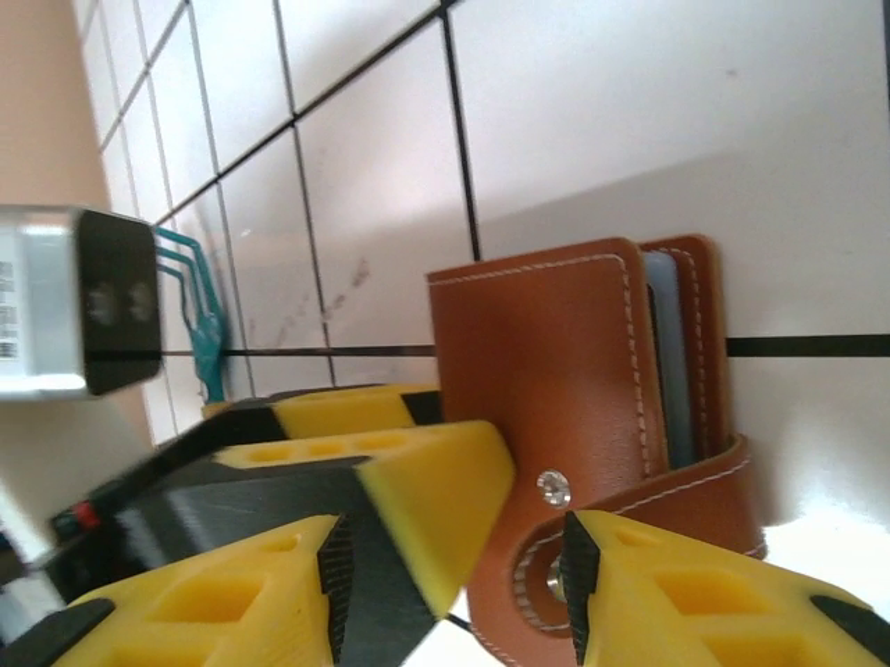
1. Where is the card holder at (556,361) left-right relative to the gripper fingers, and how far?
Right 0.022 metres.
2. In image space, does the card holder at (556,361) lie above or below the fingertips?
Above.
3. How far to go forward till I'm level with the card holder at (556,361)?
0.038 metres.
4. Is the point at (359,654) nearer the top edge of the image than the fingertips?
No.
